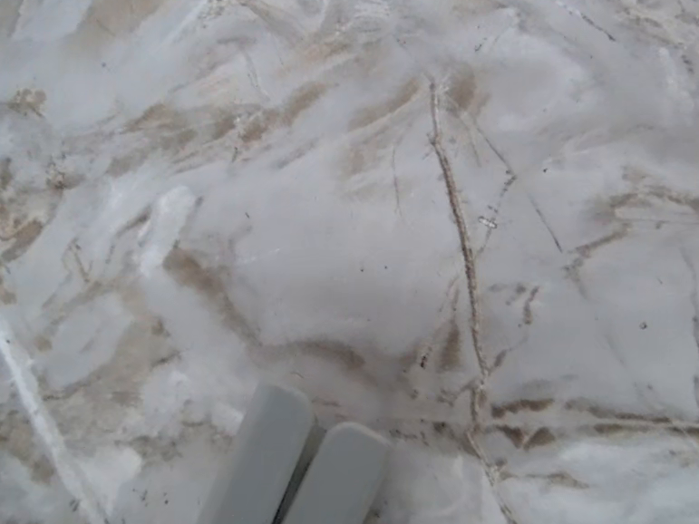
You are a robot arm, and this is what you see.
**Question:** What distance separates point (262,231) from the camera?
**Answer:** Approximately 18.9 cm

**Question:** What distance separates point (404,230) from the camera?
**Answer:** Approximately 18.7 cm

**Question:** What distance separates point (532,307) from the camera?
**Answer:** Approximately 17.6 cm

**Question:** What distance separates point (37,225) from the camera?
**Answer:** Approximately 19.6 cm

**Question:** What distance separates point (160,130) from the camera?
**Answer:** Approximately 20.4 cm

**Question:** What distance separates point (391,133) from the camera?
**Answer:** Approximately 19.8 cm

